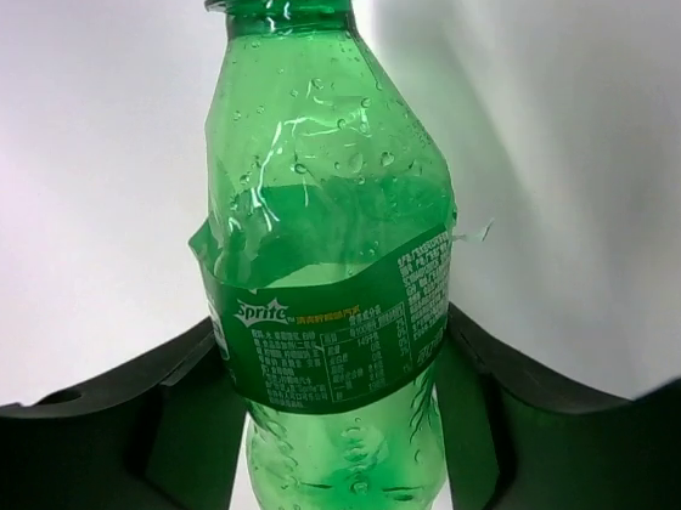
Prompt: Tell me the distance from the camera to pixel (120, 383).
Response: about 8 cm

Prompt: Tell me the distance from the camera to pixel (381, 253).
Response: about 9 cm

Prompt: Tell me the distance from the camera to pixel (487, 306).
Response: about 21 cm

Prompt: Tell me the distance from the camera to pixel (364, 447).
Response: about 12 cm

Prompt: Tell me the distance from the camera to pixel (26, 83).
Response: about 23 cm

Prompt: Tell me the distance from the camera to pixel (534, 352).
Response: about 21 cm

